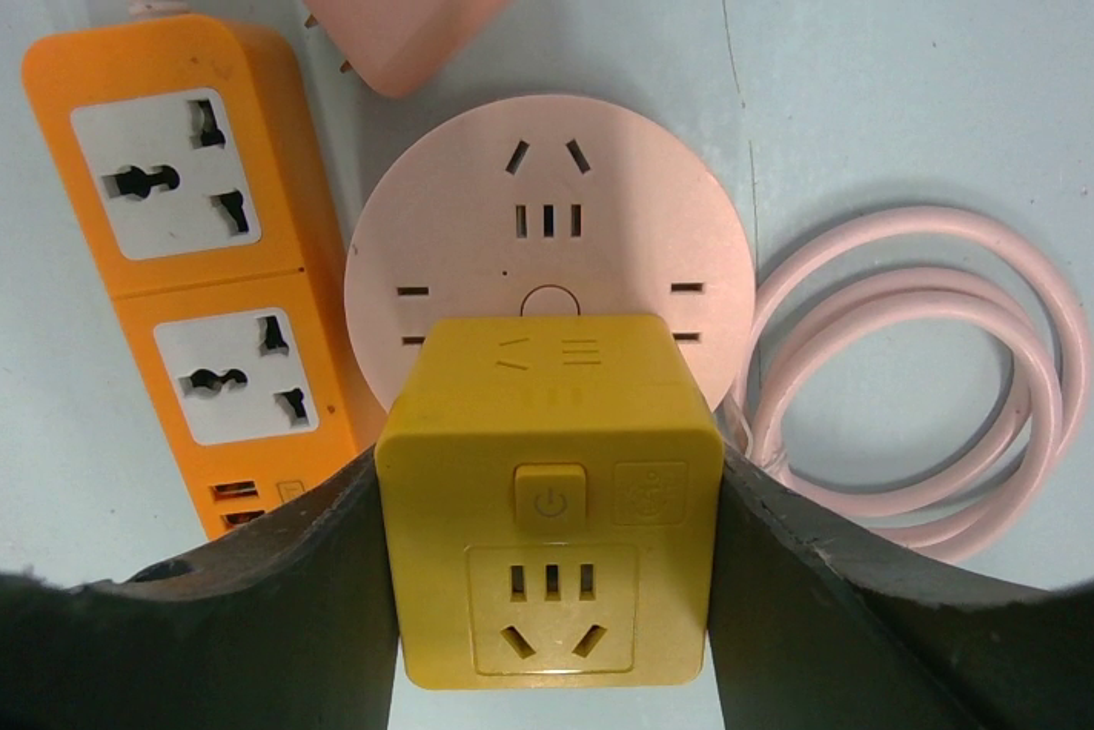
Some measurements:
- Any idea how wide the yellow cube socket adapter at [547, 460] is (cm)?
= 5.4
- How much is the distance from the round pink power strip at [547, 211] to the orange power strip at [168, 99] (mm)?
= 77
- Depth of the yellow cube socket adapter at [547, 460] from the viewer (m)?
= 0.105
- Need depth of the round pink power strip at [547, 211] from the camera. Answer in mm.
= 143
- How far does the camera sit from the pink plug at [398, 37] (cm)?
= 12.6
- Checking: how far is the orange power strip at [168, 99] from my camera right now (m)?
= 0.126
